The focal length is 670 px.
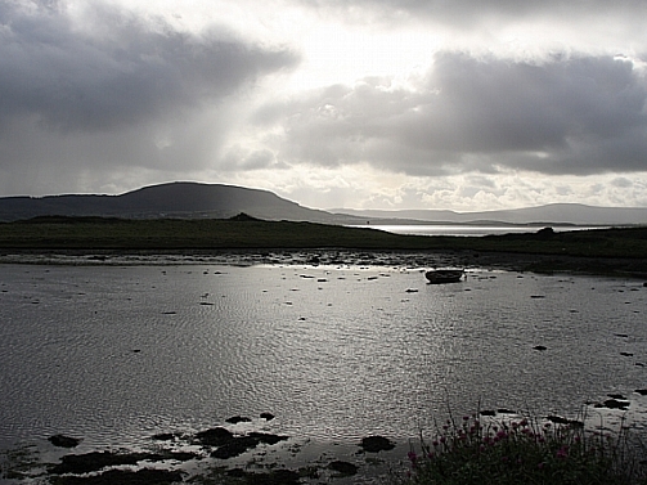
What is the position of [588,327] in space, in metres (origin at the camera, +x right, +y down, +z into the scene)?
(9.68, 3.11, 24.94)

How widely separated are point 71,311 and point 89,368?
1129cm

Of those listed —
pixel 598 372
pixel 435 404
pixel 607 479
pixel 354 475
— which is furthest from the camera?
pixel 598 372

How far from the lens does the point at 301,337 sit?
22.6 meters

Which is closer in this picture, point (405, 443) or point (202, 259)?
point (405, 443)

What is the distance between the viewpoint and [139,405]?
1440cm

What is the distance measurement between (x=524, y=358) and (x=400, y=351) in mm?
3539

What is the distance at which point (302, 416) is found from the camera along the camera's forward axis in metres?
13.8

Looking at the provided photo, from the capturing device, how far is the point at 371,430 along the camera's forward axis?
12.9m

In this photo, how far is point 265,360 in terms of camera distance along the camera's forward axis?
19005 millimetres

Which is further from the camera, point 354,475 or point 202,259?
point 202,259

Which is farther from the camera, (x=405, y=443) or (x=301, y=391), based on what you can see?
(x=301, y=391)

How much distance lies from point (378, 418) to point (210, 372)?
5679mm

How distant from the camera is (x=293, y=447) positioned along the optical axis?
1193cm

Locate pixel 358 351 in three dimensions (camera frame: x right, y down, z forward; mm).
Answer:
(1041, 3305, 20351)

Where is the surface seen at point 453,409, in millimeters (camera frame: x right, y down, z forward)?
(2735, 3531, 14308)

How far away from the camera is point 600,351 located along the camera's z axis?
67.3 ft

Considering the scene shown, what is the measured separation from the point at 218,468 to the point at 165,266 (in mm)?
44079

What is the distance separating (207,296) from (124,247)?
1751 inches

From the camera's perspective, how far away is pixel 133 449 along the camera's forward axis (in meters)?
11.7

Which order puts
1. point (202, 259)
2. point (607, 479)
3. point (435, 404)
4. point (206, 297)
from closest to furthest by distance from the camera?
point (607, 479) < point (435, 404) < point (206, 297) < point (202, 259)

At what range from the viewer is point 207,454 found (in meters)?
11.5

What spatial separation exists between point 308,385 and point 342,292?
20.3 meters
